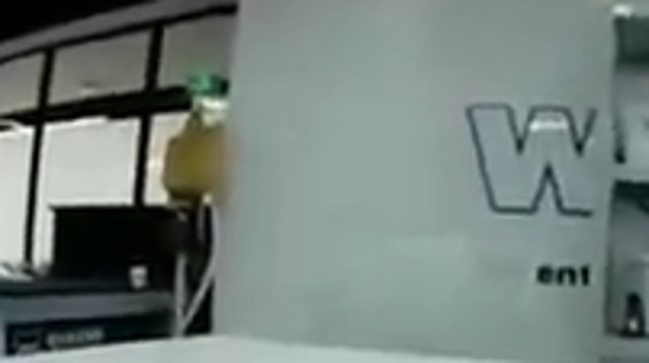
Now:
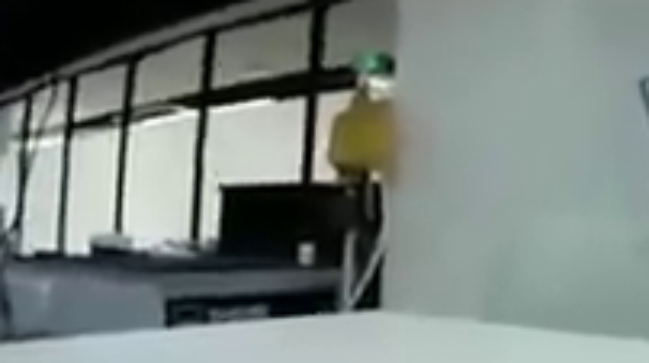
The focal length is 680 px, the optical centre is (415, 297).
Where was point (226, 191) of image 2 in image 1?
[58, 212]
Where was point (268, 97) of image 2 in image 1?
[102, 116]
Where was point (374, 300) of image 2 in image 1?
[206, 322]
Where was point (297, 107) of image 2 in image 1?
[130, 127]
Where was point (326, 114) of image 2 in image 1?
[159, 136]
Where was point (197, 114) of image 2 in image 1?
[32, 131]
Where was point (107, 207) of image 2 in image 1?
out of view
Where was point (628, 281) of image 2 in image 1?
[451, 303]
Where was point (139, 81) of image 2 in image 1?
out of view
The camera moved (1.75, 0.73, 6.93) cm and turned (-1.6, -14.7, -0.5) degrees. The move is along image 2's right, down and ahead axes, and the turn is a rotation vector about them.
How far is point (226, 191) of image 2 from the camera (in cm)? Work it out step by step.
In image 1: (58, 212)
Lens distortion: too large to triangulate
Estimated depth ≈ 405.6 cm
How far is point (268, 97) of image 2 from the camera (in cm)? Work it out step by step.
In image 1: (102, 116)
Lens distortion: too large to triangulate
Estimated depth ≈ 430.4 cm
